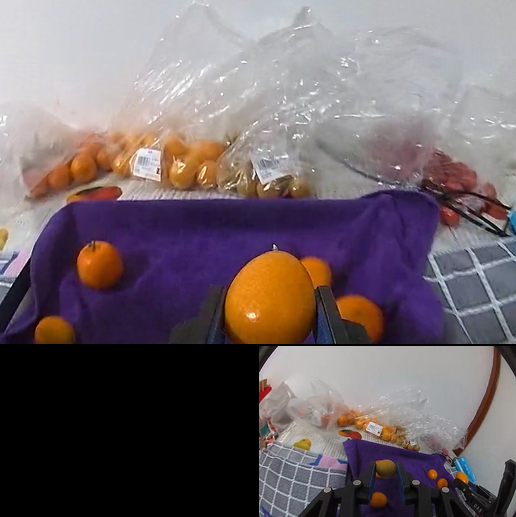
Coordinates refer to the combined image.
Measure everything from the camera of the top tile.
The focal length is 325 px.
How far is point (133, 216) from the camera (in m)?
0.30
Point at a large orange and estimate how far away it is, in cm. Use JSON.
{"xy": [270, 304], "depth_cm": 9.9}
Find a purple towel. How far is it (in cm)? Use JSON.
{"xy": [211, 233], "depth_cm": 30.5}
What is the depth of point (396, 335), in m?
0.19
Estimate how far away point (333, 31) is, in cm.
36.5
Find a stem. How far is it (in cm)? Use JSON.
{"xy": [92, 246], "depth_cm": 24.7}
